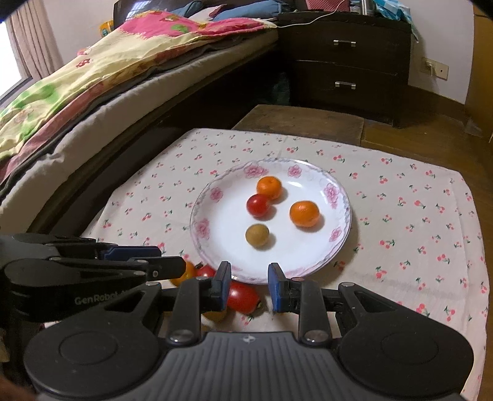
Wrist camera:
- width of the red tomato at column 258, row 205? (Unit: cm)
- Somewhere near 2.8 cm.
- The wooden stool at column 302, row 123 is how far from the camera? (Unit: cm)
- About 45.8 cm.
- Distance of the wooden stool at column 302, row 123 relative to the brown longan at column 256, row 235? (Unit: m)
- Roughly 0.321 m in a straight line.
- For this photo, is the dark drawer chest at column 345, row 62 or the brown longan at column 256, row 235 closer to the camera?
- That's the brown longan.
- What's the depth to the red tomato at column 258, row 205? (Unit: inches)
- 10.8 in or so.
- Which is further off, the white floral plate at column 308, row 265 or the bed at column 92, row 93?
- That would be the bed.
